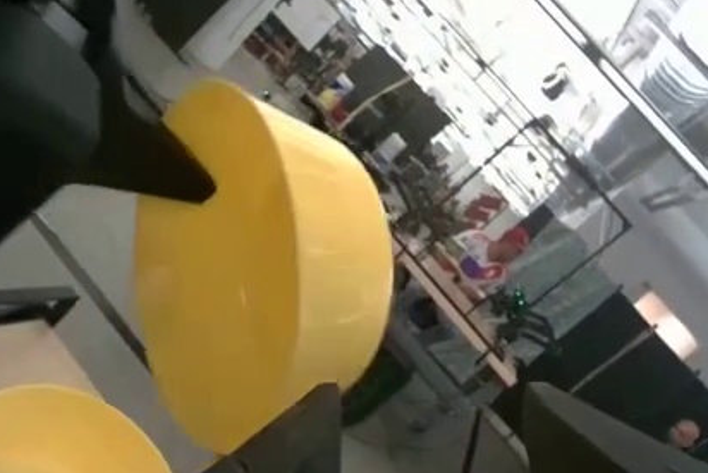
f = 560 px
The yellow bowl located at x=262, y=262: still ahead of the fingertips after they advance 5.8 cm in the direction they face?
yes
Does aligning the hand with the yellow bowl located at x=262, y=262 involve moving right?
no
